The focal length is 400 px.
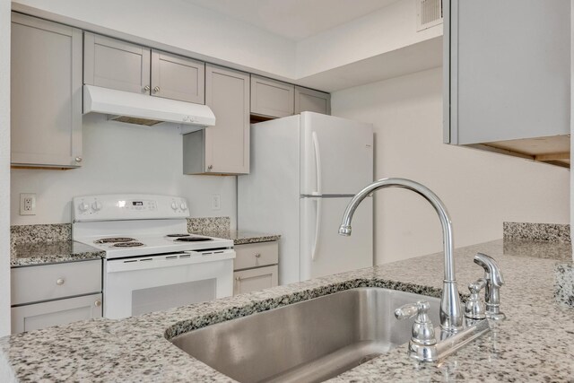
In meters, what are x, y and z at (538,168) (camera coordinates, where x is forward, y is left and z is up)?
(2.65, -1.66, 0.15)

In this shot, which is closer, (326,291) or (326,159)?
(326,291)

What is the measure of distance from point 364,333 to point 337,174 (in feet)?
6.27

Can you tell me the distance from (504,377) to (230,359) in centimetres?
60

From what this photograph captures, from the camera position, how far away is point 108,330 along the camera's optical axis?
0.81 metres

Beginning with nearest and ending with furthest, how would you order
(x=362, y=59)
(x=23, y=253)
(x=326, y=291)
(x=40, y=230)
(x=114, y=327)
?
(x=114, y=327) < (x=326, y=291) < (x=23, y=253) < (x=40, y=230) < (x=362, y=59)

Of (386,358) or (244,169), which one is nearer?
(386,358)

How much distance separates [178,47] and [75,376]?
2.42 meters

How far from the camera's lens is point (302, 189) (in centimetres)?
293

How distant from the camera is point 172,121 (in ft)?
8.46

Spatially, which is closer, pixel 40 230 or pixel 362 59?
pixel 40 230

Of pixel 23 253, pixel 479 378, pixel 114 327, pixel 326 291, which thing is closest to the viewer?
pixel 479 378

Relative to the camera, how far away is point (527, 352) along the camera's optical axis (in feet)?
2.35

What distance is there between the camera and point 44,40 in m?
2.25

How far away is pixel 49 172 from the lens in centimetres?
252

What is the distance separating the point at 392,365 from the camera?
0.67 m

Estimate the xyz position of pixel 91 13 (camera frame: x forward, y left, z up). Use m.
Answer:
(2.31, 1.12, 1.02)

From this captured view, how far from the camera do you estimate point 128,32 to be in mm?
2447

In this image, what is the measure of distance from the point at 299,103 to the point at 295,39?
531 millimetres

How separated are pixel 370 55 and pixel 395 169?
3.35ft

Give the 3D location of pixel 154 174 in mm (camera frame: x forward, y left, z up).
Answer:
(3000, 987, 127)

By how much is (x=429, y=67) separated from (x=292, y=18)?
1119mm

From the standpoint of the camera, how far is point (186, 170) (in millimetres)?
3111
